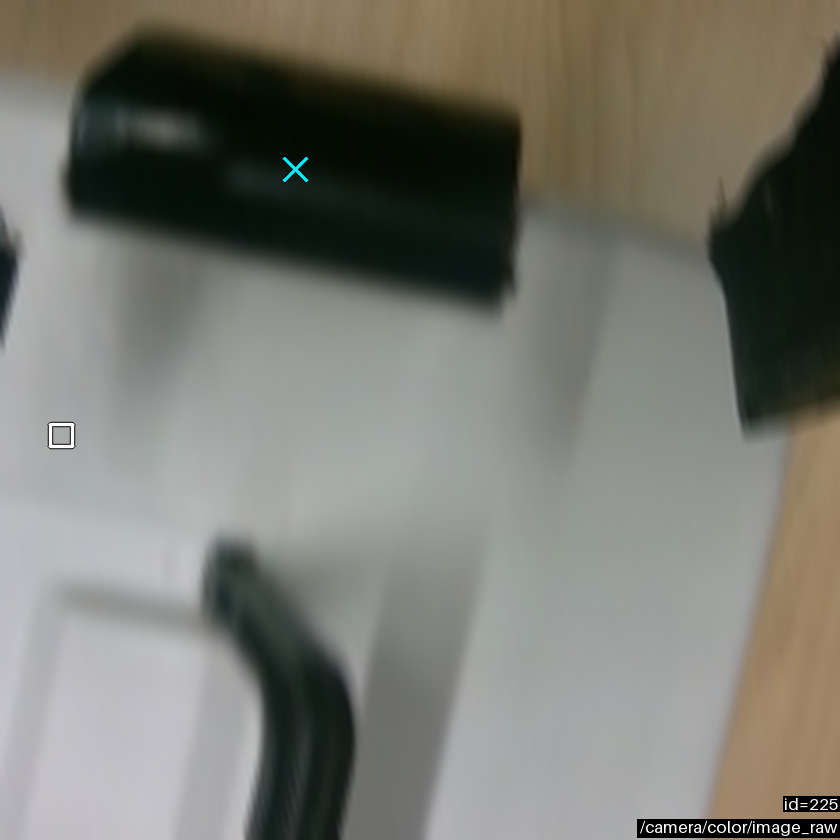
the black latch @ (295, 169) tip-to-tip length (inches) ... 2.7
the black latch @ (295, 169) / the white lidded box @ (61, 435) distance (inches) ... 2.2
